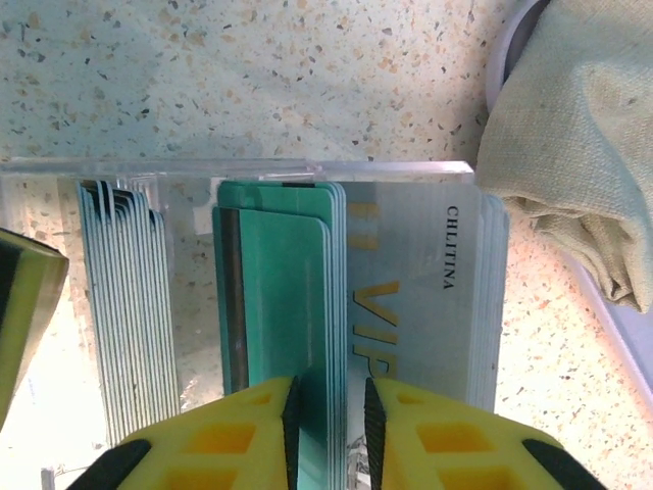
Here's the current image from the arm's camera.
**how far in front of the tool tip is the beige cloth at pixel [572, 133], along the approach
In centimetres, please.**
Roughly 5.0 centimetres

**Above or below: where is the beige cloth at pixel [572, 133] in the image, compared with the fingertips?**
Above

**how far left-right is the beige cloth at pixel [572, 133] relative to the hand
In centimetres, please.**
6.9 centimetres to the right

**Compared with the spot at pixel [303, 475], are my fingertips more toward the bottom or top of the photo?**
Top

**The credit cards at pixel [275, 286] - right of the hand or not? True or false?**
False

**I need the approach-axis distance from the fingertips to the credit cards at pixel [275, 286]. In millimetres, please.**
Roughly 12 millimetres

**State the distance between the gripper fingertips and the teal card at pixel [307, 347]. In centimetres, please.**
Roughly 1.5 centimetres

